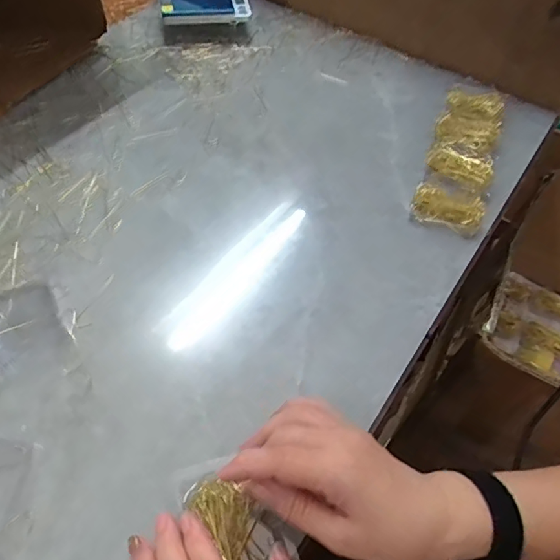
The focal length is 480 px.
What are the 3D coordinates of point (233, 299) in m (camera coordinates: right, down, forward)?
(-0.042, 0.018, 0.441)

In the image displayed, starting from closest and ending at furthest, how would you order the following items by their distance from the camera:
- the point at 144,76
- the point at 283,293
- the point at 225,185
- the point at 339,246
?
the point at 283,293 → the point at 339,246 → the point at 225,185 → the point at 144,76

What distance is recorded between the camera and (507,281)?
0.82 m

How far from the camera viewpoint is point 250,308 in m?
0.44

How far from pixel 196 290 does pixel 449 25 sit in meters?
0.56

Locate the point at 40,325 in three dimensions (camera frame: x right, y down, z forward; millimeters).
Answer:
(-206, 39, 414)

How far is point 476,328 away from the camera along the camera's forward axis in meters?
0.54

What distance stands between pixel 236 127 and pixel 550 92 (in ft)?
1.58

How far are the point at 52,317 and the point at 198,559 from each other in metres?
0.24

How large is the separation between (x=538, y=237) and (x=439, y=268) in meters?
0.40

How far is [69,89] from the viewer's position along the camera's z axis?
2.055 ft

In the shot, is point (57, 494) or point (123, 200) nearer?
point (57, 494)

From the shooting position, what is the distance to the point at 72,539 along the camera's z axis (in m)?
0.32

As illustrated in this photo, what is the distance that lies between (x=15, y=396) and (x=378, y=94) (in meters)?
0.56

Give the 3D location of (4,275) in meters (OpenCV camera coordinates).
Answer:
(-0.253, -0.004, 0.443)

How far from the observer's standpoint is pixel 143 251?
1.552 ft

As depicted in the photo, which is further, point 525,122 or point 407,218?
point 525,122

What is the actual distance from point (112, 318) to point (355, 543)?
0.27 m

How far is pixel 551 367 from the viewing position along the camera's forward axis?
2.395ft

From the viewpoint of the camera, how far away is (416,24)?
2.596 ft

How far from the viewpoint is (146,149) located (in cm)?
57.3

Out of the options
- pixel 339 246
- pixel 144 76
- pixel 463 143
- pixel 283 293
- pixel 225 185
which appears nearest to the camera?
pixel 283 293

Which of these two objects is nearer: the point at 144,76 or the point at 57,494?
the point at 57,494
